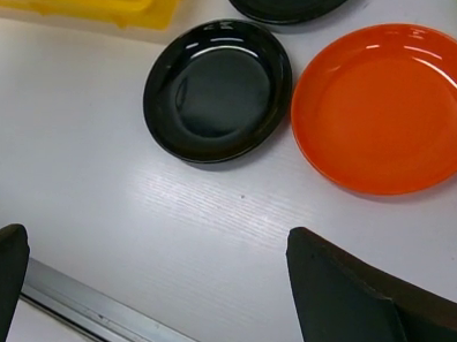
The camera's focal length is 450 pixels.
> What's the along-axis gap between the gripper tips and the black plate near (217,89)?
10.9 inches
> Is the orange plate near (391,106) less than 6.8 inches away from the gripper tips or not? Write 1 for yes and 0 for no.
0
> Give me the side offset to the black plate near (217,89), measured from the fingertips.
1.9 inches to the right
